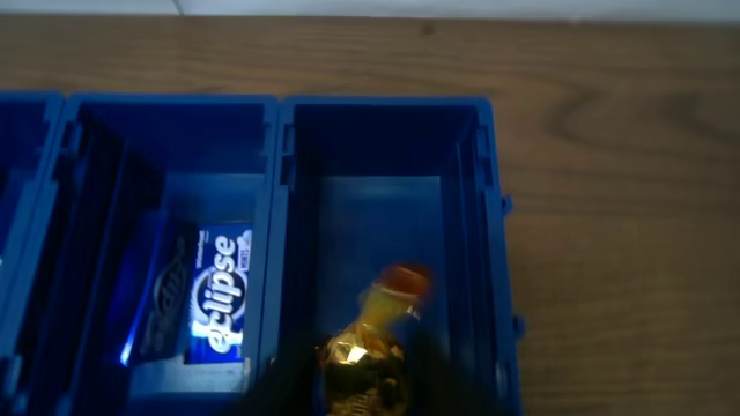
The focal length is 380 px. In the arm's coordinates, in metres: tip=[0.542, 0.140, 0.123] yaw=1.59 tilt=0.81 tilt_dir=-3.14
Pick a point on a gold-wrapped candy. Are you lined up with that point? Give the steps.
Gold-wrapped candy: at (364, 354)
Spot straight below the gripper: (369, 327)
Error right in the image ≈ -0.001 m
Error up in the image ≈ -0.006 m
Image right, in the arm's axes = (cos(yaw), sin(yaw)) = (cos(1.59), sin(1.59)) = (-0.019, 1.000)
Image up, in the arm's axes = (-sin(yaw), cos(yaw)) = (-1.000, -0.019)
Move = error right × image right + error up × image up = -0.001 × (-0.019, 1.000) + (-0.006) × (-1.000, -0.019) = (0.006, -0.001) m
New position = tip + move = (0.542, 0.140) + (0.006, -0.001) = (0.548, 0.139) m
Length of the move = √(0.006² + (-0.001)²) = 0.006 m
Lined up (within 0.02 m)? 0.006 < 0.02, so yes
